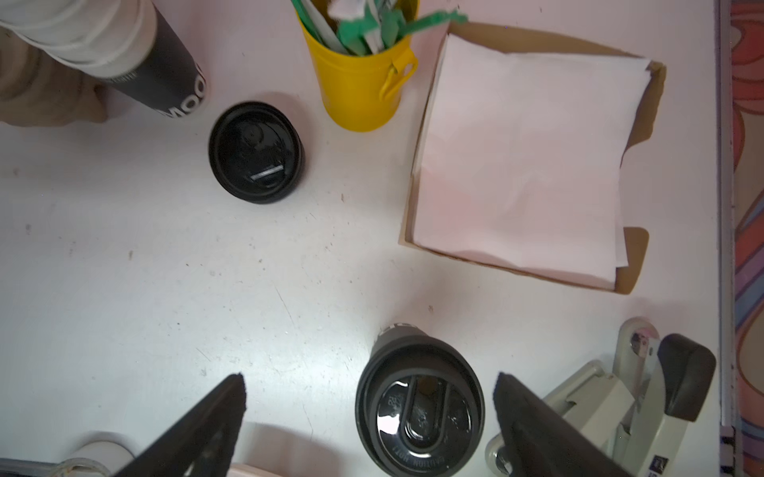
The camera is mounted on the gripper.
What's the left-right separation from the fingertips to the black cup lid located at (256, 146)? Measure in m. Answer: Just about 0.122 m left.
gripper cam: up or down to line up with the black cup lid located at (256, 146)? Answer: Move up in the image.
